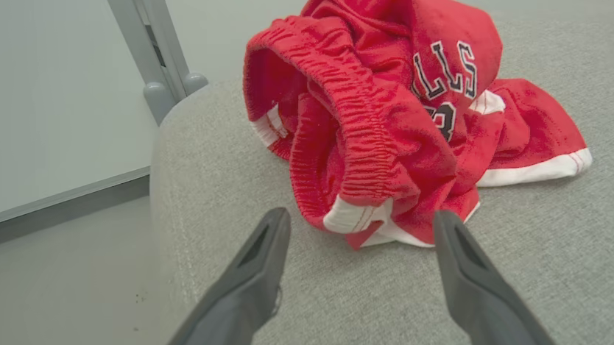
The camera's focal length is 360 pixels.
* **depth gap pixel (63,326) vs pixel (374,76):** 42cm
* **depth gap pixel (512,148) vs the shorts @ (386,96):** 4cm
* **depth gap pixel (207,95) vs pixel (543,273):** 22cm
* **depth of pixel (84,98):** 64cm
* **3D dist pixel (84,98) to the shorts @ (386,96):** 64cm
* **pixel (83,13) camera distance:** 58cm
